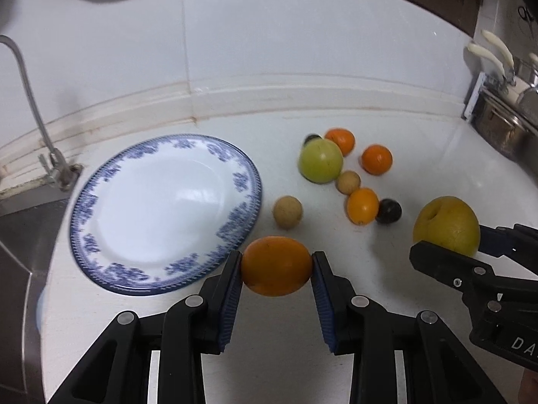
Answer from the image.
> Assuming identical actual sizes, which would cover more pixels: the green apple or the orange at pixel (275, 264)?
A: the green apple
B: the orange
B
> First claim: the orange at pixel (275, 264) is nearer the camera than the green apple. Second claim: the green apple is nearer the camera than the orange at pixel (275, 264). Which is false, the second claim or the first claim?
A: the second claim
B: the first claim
A
